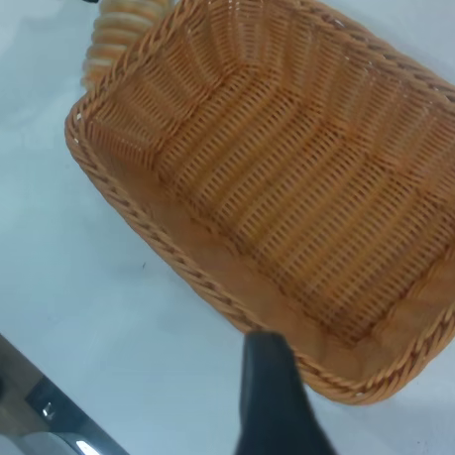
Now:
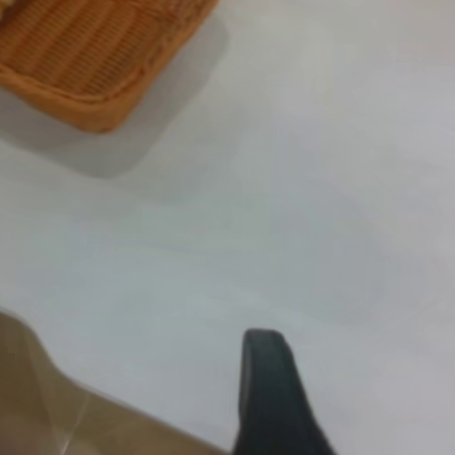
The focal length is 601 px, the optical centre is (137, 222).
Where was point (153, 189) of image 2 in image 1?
[403, 436]
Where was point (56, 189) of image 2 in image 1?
hidden
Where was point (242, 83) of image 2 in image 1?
out of view
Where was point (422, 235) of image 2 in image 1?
out of view
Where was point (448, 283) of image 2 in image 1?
out of view
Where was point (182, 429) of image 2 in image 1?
out of view
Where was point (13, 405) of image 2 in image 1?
hidden
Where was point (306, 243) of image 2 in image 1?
out of view
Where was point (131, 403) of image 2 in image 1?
out of view
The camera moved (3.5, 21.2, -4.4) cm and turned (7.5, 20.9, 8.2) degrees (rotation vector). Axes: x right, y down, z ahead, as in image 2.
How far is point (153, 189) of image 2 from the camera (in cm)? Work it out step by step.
Same point in image 1: (403, 436)
Lens distortion: small
Corrected for the turn = (403, 436) rotated by (-7.5, -20.9, -8.2) degrees = (207, 480)
Shift in y = 480 - 189 = 291 px
Pixels from centre = 480 - 222 = 258 px
Depth = (focal length * move down - pixels from centre * move ahead) / shift = (601 * 21.2 - 258 * (-4.4)) / 291 = (12741.2 - (-1135.2)) / 291 = 13876.4 / 291 = 47.7 cm
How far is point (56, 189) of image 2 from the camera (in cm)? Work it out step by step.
Same point in image 1: hidden, so can't triangulate
Estimated depth ≈ 47.8 cm
